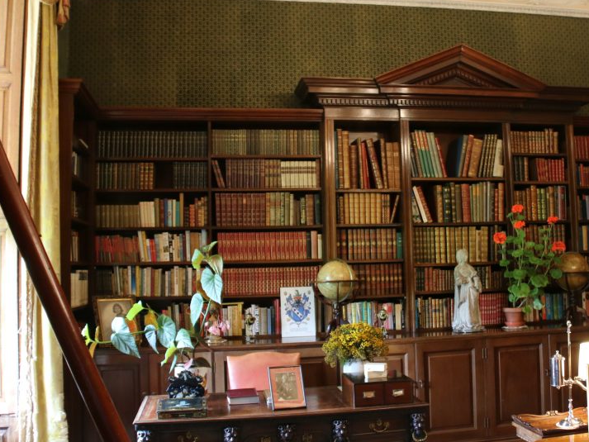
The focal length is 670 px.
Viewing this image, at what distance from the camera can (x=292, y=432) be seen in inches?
131

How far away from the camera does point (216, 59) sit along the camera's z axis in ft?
18.5

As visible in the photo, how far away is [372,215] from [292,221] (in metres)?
0.65

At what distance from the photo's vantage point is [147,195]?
544 cm

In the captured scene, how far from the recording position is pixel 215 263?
3.96m

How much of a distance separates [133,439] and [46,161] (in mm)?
1921

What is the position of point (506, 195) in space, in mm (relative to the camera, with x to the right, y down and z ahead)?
(1783, -215, 5489)

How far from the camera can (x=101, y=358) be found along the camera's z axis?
15.4ft

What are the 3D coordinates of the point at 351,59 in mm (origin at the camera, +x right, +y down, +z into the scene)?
(497, -1403, 5752)

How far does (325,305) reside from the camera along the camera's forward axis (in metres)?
5.29

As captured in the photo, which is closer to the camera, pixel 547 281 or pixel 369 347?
pixel 369 347

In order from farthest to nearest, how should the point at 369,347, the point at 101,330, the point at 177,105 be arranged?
1. the point at 177,105
2. the point at 101,330
3. the point at 369,347

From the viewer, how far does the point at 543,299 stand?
5.50m

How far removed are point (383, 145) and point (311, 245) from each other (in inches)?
39.6

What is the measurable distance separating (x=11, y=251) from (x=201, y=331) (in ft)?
3.94

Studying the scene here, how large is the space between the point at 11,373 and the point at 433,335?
113 inches

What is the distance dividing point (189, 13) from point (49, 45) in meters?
1.69

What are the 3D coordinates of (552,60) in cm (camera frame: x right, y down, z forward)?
(241, -150, 608)

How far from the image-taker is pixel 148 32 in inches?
221

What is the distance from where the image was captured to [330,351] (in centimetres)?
360

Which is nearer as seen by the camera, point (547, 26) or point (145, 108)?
point (145, 108)

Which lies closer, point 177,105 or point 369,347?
point 369,347

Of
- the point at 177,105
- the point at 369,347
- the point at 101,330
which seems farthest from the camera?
the point at 177,105
